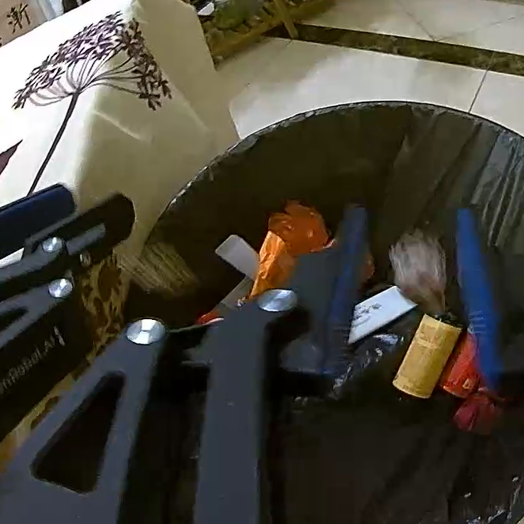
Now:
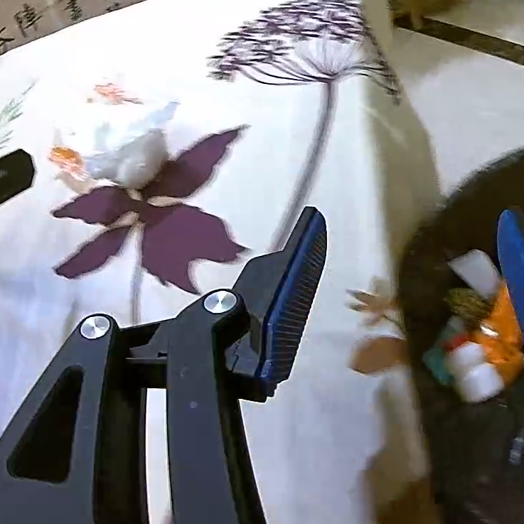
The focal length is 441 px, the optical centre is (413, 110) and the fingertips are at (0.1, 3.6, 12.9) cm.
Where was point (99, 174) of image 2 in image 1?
out of view
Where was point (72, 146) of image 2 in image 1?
out of view
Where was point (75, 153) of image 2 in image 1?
out of view
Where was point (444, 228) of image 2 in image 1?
[189, 216]
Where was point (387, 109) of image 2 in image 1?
[126, 111]
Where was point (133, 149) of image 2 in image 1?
out of view
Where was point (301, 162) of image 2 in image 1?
[40, 165]
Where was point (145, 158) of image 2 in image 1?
out of view
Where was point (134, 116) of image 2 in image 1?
out of view
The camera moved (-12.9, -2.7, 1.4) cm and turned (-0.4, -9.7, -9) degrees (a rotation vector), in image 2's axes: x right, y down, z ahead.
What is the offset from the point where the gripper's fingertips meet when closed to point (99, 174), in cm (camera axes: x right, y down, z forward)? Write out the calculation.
In image 1: out of view, so can't triangulate
Estimated depth ≈ 18.2 cm
Right of the camera ≈ -16.1 cm
Down from the camera ≈ 3.3 cm
From the fingertips = (right, down, depth) - fingertips = (-16.1, 3.3, 18.2) - (0.1, 3.6, 12.9) = (-16.2, -0.3, 5.3) cm
Between the fingers? no
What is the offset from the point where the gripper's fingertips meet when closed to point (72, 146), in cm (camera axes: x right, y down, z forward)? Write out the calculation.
In image 1: out of view, so can't triangulate
Estimated depth ≈ 20.6 cm
Right of the camera ≈ -20.5 cm
Down from the camera ≈ 2.2 cm
From the fingertips = (right, down, depth) - fingertips = (-20.5, 2.2, 20.6) - (0.1, 3.6, 12.9) = (-20.6, -1.4, 7.7) cm
Between the fingers? no
